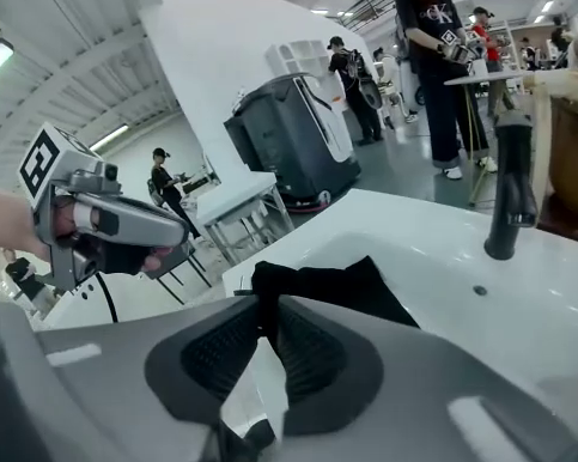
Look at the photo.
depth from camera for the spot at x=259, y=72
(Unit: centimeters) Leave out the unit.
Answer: 196.1
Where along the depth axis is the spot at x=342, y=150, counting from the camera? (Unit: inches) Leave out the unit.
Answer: 57.5
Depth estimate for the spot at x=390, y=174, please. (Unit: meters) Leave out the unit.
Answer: 1.476
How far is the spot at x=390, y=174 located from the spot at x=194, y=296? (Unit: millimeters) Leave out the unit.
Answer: 2169
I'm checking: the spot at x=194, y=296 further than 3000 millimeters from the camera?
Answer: Nope.
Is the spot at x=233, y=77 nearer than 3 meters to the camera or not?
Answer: Yep.
